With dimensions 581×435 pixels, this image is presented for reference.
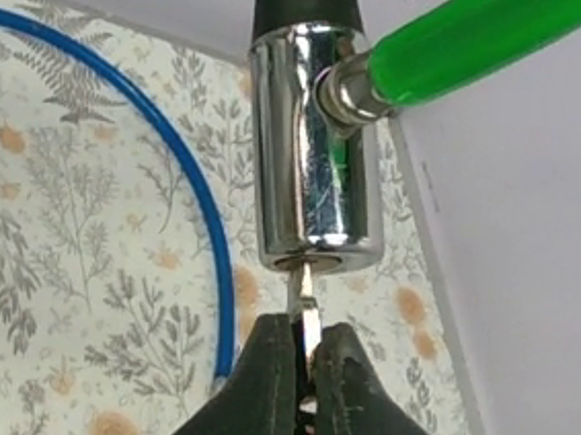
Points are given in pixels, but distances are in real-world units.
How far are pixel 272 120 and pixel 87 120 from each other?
23.22 inches

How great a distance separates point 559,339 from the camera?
0.80 metres

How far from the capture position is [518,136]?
876mm

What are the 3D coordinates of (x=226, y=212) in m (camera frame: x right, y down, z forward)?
(-0.054, -0.004, 0.762)

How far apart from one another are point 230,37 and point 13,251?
362 mm

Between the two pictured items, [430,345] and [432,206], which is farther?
[432,206]

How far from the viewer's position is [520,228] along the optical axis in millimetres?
855

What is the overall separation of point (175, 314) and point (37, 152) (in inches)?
6.24

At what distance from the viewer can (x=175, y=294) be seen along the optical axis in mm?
684

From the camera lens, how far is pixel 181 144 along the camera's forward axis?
0.76 meters

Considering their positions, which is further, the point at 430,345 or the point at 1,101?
the point at 430,345

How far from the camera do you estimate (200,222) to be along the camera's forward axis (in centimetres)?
73.6

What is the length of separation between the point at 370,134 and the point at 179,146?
0.62 m

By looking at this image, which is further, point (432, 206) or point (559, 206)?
point (432, 206)

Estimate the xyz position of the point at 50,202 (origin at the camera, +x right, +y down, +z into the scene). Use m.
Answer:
(-0.175, -0.011, 0.653)

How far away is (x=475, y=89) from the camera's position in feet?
3.06

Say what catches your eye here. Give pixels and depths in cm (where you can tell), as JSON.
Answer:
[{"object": "blue cable lock", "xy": [161, 120]}, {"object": "small key", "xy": [306, 294], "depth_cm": 14.5}]

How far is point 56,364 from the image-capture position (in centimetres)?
59.3
